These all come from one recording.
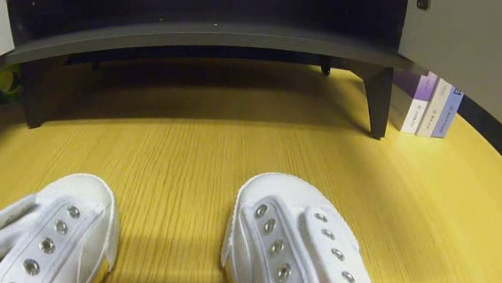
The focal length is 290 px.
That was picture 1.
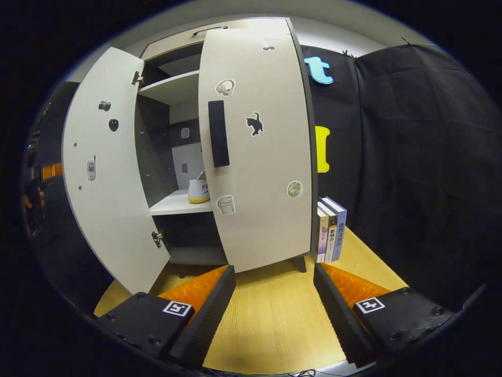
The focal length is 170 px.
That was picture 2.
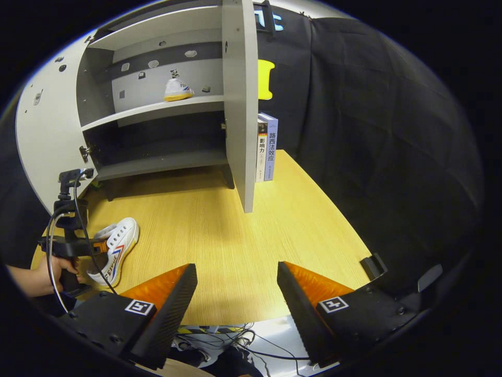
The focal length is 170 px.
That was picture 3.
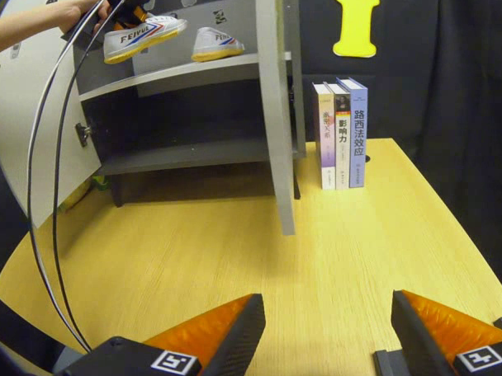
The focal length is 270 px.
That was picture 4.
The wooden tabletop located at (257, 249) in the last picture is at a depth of 18 in.
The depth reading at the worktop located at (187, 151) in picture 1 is 11 in.
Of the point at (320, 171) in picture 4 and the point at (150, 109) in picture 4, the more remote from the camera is the point at (150, 109) in picture 4.
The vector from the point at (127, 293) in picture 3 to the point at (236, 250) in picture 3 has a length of 12 in.
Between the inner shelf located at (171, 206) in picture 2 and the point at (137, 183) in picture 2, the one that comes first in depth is the point at (137, 183) in picture 2.
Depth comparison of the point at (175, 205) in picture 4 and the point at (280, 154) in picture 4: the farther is the point at (175, 205) in picture 4.
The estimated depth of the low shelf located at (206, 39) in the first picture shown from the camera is 10 in.
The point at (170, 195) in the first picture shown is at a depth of 9 in.
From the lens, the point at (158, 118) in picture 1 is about 14 in away.
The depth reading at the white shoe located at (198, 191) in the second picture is 18 in.
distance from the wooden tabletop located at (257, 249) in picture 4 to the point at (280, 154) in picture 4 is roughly 11 in
